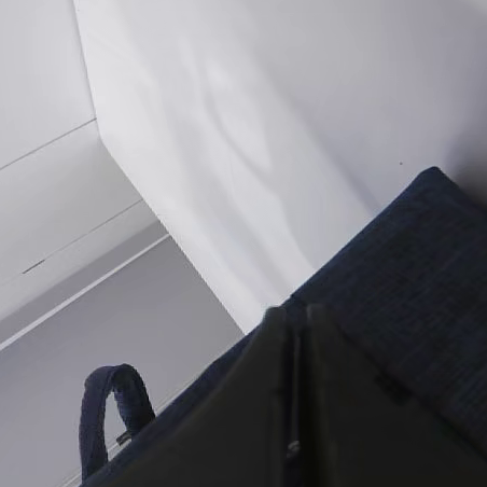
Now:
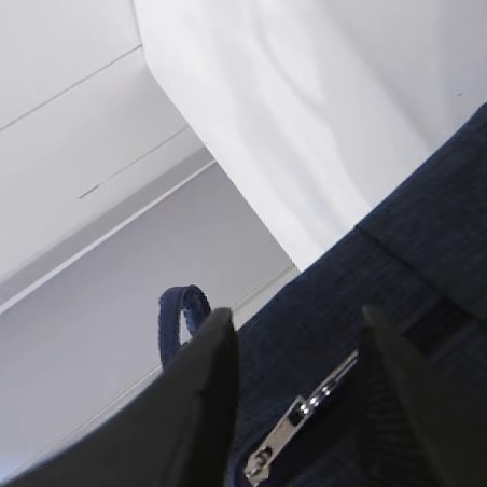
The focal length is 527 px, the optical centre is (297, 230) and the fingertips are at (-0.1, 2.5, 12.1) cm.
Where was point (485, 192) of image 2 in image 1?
[424, 258]
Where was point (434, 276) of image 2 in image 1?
[373, 348]
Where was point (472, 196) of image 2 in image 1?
[411, 263]
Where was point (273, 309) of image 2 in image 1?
[198, 390]
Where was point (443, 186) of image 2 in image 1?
[382, 253]
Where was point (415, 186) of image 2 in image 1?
[353, 253]
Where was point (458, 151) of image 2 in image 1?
[397, 218]
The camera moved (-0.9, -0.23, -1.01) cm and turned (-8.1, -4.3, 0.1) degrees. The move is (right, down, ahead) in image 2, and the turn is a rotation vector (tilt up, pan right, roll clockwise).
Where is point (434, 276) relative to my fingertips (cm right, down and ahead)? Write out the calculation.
Same point in image 1: (373, 348)
Lens distortion: small
Without the rotation = (373, 348) rotated by (8.1, 4.3, -0.1) degrees = (412, 273)
Disparity in x = 412 - 434 = -22 px
Pixels from centre = 412 - 297 = 115 px
Depth = (focal length * move right - pixels from centre * move ahead) / disparity = (527 * (-0.9) - 115 * (-1.01)) / (-22) = (-474.3 - (-116.15)) / (-22) = -358.15 / (-22) = 16.3 cm
Right of the camera = (x - centre x) * depth / focal length = (434 - 297) * 16.3 / 527 = 4.2 cm
Down from the camera = (y - centre y) * depth / focal length = (276 - 230) * 16.3 / 527 = 1.4 cm
From the fingertips = (right, down, depth) - fingertips = (4.2, 1.4, 16.3) - (-0.1, 2.5, 12.1) = (4.3, -1.1, 4.2) cm
Between the fingers? no
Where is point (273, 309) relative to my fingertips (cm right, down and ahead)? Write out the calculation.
Same point in image 1: (198, 390)
Lens distortion: small
Without the rotation = (198, 390) rotated by (8.1, 4.3, -0.1) degrees = (241, 310)
Disparity in x = 241 - 273 = -32 px
Pixels from centre = 241 - 297 = -56 px
Depth = (focal length * move right - pixels from centre * move ahead) / disparity = (527 * (-0.9) - (-56) * (-1.01)) / (-32) = (-474.3 - 56.56) / (-32) = -530.86 / (-32) = 16.6 cm
Right of the camera = (x - centre x) * depth / focal length = (273 - 297) * 16.6 / 527 = -0.8 cm
Down from the camera = (y - centre y) * depth / focal length = (309 - 230) * 16.6 / 527 = 2.5 cm
From the fingertips = (right, down, depth) - fingertips = (-0.8, 2.5, 16.6) - (-0.1, 2.5, 12.1) = (-0.7, 0.0, 4.5) cm
Between the fingers? no
